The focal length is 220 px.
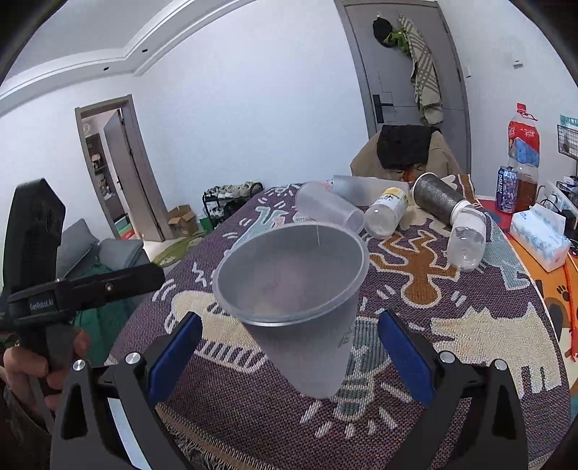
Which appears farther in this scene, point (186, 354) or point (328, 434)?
point (328, 434)

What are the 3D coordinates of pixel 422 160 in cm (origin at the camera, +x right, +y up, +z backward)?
(60.4, 39.2, -81.6)

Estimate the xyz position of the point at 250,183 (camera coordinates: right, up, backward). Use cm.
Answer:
(-35.4, 58.8, -197.6)

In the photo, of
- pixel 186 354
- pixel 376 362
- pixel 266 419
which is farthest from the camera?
pixel 376 362

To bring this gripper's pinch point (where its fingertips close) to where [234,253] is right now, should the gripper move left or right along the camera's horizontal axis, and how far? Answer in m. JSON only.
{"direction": "left", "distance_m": 0.036}

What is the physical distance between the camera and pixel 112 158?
2.316 metres

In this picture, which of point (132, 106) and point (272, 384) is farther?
point (132, 106)

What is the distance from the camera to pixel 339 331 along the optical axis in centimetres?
10.7

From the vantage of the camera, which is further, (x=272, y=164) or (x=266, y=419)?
(x=272, y=164)

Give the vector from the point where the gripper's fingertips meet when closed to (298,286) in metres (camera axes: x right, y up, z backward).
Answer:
(0.006, 0.008, -0.035)

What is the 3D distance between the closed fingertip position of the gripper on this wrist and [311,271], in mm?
39

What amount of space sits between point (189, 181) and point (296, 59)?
177.6 centimetres

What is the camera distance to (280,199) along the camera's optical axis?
636 mm

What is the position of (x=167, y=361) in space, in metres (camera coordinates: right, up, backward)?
(-0.049, -0.046, -0.071)

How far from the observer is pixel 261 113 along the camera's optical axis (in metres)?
1.697

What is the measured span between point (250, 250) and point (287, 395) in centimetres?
15.4

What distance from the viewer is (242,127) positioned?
181.7cm

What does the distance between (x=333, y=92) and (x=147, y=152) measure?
238.7cm

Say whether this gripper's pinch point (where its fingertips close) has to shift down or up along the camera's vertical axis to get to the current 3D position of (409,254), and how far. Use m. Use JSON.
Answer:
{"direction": "up", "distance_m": 0.025}

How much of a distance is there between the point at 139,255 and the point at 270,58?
1.914m

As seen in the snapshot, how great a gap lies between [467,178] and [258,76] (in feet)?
6.022

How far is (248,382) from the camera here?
208 mm

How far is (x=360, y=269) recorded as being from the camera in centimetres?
10.2

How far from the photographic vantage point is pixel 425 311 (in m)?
0.230

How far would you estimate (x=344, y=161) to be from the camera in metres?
1.720

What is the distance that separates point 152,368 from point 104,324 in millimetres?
1579

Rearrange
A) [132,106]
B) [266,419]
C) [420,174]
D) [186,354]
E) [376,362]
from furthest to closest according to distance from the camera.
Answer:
[132,106] → [420,174] → [376,362] → [266,419] → [186,354]
